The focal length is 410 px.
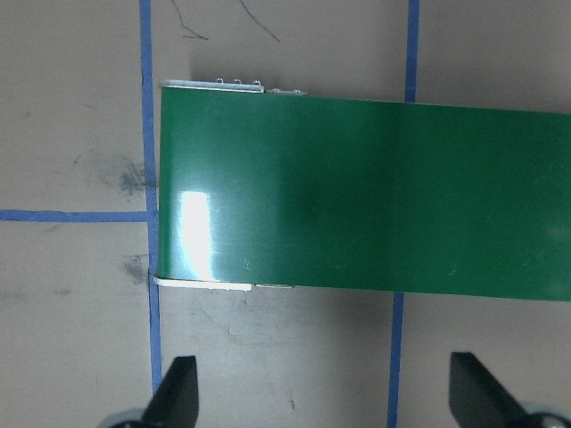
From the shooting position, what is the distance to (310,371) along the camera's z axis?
0.420 meters

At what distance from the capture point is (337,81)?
382 mm

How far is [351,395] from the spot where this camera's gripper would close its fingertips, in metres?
0.298

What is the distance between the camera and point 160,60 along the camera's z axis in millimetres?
379

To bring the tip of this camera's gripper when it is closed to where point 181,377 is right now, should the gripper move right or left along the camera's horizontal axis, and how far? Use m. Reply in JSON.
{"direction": "left", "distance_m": 0.045}

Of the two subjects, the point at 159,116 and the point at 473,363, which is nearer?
the point at 473,363

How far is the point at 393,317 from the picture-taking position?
1.354 ft

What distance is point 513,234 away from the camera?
0.331 metres

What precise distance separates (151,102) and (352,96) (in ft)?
0.615

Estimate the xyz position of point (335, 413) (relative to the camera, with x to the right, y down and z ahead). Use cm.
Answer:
(4.7, 20.7, 42.6)

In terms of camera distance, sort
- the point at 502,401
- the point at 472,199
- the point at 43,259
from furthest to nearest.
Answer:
the point at 43,259
the point at 472,199
the point at 502,401

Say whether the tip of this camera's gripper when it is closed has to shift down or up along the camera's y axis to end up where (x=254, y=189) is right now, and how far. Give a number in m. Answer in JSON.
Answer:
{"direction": "up", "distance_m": 0.077}

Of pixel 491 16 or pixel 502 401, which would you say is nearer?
pixel 502 401

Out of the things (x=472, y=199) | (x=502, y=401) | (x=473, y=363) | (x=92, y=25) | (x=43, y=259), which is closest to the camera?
(x=502, y=401)

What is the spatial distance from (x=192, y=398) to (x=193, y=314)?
0.282 metres

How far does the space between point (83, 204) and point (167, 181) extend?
0.125m

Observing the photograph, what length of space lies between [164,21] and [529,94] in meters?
0.344

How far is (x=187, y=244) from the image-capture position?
329 mm

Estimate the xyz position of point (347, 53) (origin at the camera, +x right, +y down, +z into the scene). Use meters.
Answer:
(0.053, -0.146, 0.379)

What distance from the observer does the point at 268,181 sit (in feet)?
1.068

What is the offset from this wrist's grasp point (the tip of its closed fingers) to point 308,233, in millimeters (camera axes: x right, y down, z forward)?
(3, -43, 169)

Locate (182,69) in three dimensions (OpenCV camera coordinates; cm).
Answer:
(-9.8, -13.2, 38.0)

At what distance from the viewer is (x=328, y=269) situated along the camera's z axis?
33.1 centimetres

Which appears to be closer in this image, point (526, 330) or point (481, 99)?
point (481, 99)

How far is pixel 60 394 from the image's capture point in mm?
422

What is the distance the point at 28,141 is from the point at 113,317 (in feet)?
0.616

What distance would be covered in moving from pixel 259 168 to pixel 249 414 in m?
0.264
